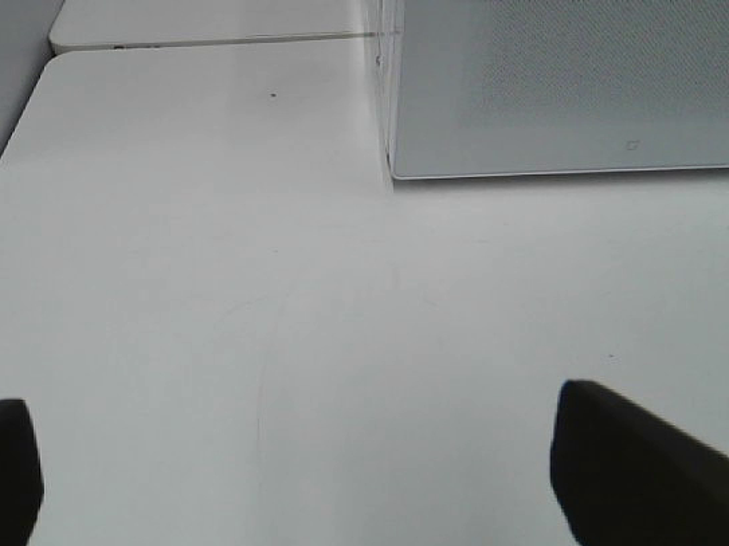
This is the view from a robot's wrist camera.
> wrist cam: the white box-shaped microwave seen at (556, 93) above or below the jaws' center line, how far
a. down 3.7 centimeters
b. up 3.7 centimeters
b
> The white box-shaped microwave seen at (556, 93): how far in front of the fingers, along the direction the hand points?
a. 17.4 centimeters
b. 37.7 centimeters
b
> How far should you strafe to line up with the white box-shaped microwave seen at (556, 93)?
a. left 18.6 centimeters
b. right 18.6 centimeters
b
